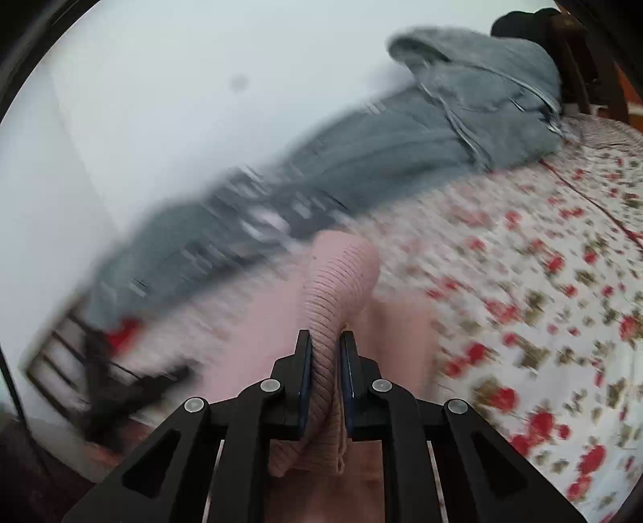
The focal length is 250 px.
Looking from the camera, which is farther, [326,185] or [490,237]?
[326,185]

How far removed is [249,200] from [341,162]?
0.245m

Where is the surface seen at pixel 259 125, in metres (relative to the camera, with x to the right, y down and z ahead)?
(-0.226, -0.503, 0.711)

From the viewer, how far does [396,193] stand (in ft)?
1.463

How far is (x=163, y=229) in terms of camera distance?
25.07 inches

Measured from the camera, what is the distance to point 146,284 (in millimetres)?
630

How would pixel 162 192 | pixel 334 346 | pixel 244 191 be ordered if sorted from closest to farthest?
pixel 334 346 < pixel 244 191 < pixel 162 192

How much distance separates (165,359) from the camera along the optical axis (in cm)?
46.4

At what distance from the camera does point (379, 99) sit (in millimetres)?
596

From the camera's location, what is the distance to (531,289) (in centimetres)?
15.8

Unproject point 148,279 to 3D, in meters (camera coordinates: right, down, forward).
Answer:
(-0.547, 0.014, 0.624)

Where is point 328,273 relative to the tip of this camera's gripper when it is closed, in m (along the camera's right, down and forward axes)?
(0.001, -0.037, 0.015)

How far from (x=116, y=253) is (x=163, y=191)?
0.345 metres

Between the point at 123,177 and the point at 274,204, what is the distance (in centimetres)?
99.9

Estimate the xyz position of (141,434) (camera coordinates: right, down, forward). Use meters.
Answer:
(-0.215, 0.187, 0.182)

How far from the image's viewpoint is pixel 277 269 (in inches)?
20.44

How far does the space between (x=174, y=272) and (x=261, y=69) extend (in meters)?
0.710

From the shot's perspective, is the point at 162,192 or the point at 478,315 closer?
the point at 478,315

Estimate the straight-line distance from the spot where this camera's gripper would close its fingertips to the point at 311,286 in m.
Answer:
0.032

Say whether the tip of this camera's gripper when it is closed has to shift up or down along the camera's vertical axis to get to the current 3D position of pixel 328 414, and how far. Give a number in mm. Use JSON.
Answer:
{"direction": "down", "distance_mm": 23}

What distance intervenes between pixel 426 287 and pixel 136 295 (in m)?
0.840

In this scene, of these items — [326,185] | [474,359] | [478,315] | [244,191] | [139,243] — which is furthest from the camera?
[139,243]

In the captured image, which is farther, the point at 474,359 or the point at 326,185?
the point at 326,185

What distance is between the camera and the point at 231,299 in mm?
528

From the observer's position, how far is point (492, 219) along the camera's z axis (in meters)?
0.267

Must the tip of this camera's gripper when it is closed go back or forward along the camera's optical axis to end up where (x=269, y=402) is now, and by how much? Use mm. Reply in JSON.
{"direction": "back", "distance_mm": 56}

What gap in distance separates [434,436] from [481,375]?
9.6 cm
